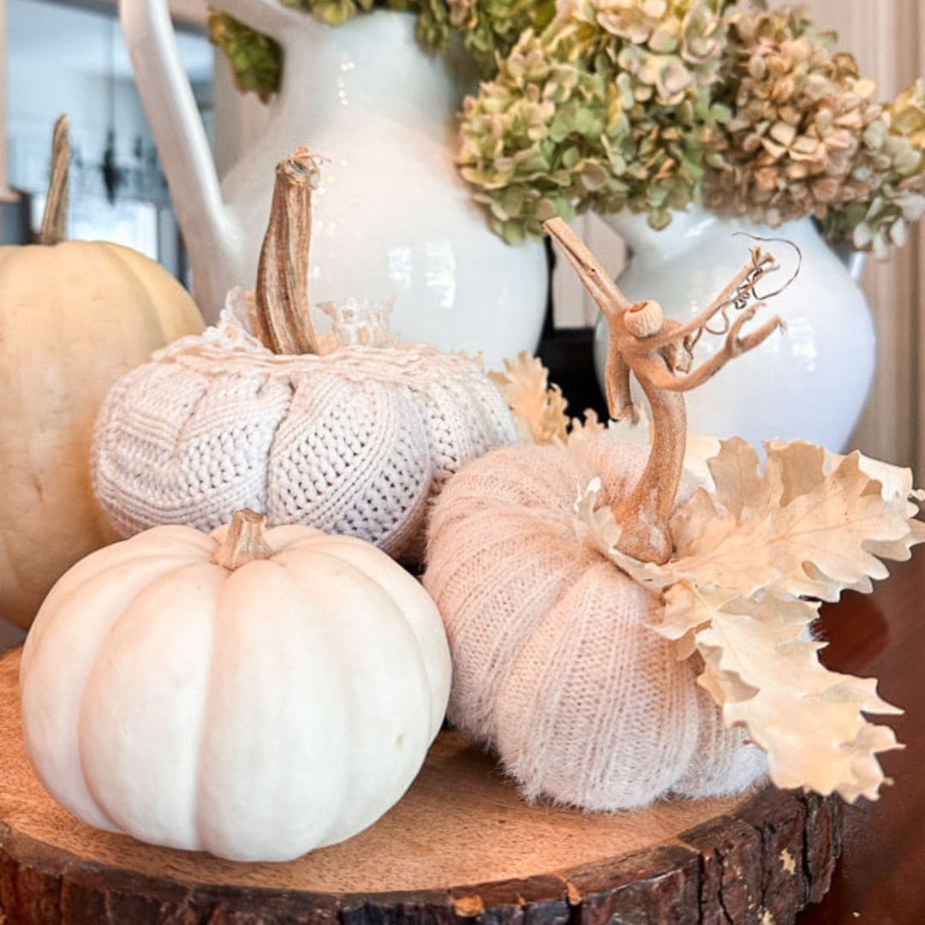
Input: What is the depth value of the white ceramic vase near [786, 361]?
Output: 65.0cm.
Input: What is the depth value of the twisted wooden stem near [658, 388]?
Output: 38.8cm.
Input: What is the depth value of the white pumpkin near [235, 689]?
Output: 36.3cm.
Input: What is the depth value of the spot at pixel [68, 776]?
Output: 37.5cm.
